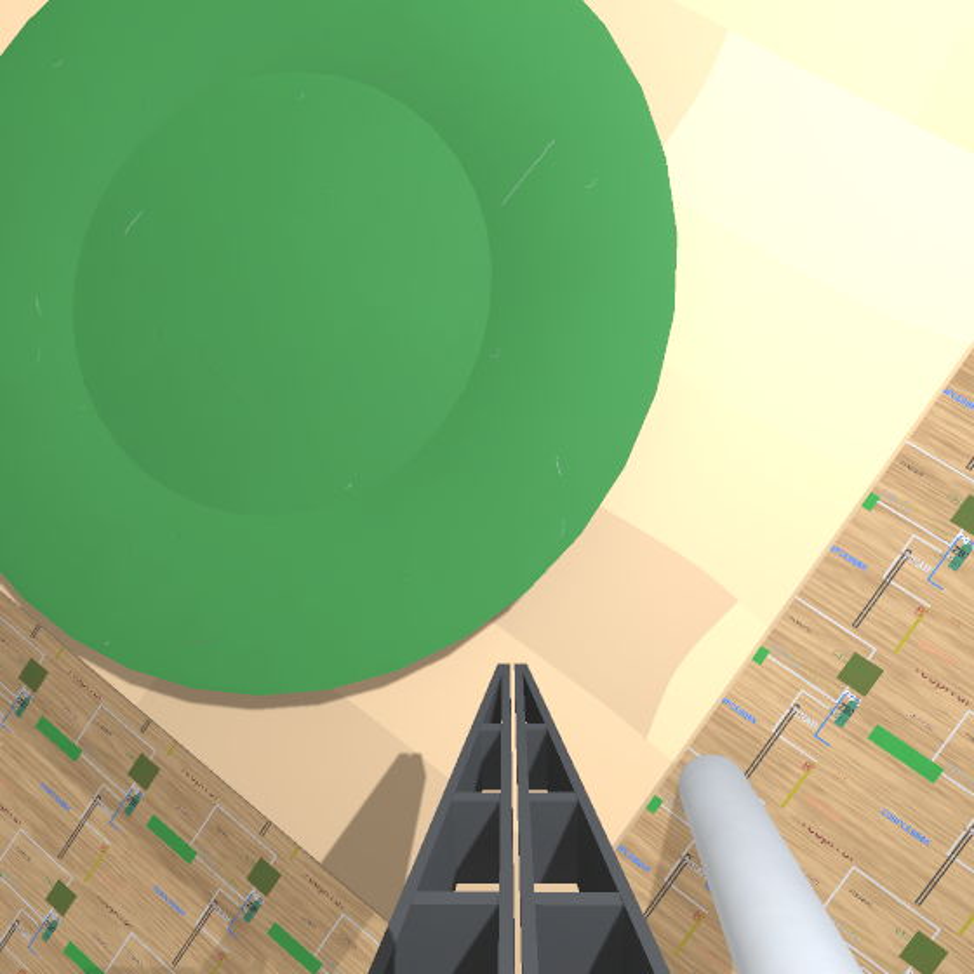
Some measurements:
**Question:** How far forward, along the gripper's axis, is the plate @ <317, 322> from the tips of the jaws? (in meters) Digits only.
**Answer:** 0.104

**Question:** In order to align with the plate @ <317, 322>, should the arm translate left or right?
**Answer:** left

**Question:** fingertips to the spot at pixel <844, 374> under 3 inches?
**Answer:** no

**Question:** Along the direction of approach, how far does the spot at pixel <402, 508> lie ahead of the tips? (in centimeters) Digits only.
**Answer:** 7.5

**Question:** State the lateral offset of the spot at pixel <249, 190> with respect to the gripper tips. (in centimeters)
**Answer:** 9.2 left

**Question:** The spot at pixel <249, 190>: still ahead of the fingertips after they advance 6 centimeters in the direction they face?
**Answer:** yes

